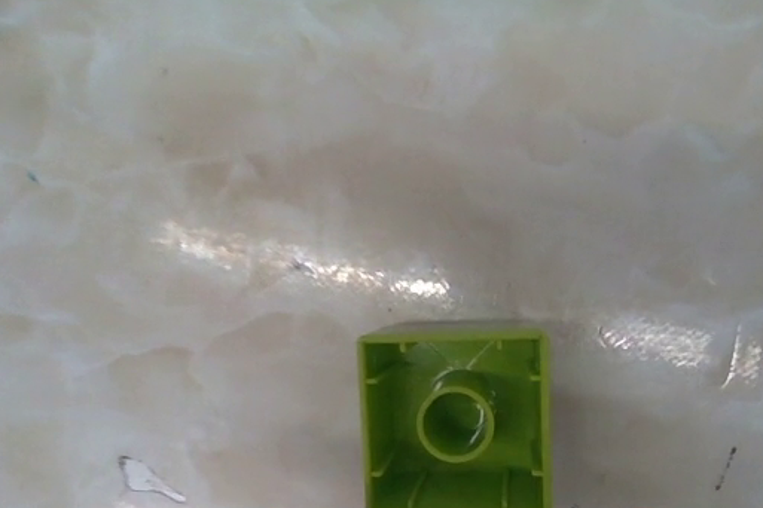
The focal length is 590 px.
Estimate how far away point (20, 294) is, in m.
0.13
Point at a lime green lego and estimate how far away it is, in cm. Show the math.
Position in the image: (455, 394)
Endpoints: (362, 423), (549, 418)
Span in pixels = sqrt((549 - 362)^2 + (423 - 418)^2) = 187 px
True span ≈ 3.1 cm
Distance from the camera = focal length * true span / span in pixels = 590 * 3.1 / 187 = 9.8 cm
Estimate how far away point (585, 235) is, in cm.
11.6
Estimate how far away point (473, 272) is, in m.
0.12
